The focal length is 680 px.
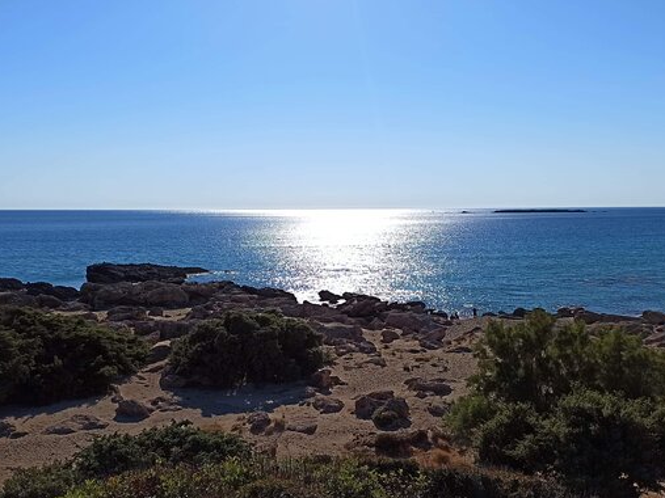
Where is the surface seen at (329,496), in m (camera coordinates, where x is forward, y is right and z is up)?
(5.96, -0.02, -2.18)

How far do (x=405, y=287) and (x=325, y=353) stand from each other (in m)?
37.6

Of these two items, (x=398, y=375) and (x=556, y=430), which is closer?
(x=556, y=430)

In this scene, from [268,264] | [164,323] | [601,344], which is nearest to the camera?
[601,344]

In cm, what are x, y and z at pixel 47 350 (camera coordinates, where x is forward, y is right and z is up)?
(1691, -714, -256)

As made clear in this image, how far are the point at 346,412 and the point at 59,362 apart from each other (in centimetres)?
714

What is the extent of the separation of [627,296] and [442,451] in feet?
130

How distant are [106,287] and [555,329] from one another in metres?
31.9

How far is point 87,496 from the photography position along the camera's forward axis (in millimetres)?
5955

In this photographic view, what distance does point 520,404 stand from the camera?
9.10m

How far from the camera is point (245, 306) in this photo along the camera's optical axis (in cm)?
3405

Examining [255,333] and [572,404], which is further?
[255,333]

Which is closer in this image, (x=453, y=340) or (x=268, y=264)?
(x=453, y=340)

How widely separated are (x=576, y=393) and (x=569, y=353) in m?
1.06

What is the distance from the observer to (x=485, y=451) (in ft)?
29.0

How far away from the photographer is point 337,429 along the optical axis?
44.3ft

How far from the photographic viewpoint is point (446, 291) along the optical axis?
172 feet

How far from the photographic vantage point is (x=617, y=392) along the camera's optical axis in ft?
28.8

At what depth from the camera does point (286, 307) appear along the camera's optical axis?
109ft

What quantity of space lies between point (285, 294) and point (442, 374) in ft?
84.3

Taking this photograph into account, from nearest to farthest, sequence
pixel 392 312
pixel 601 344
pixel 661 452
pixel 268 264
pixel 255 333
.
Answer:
pixel 661 452, pixel 601 344, pixel 255 333, pixel 392 312, pixel 268 264

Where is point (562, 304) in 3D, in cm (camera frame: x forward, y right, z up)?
(4321, 1459, -356)

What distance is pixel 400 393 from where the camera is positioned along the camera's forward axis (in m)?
16.6
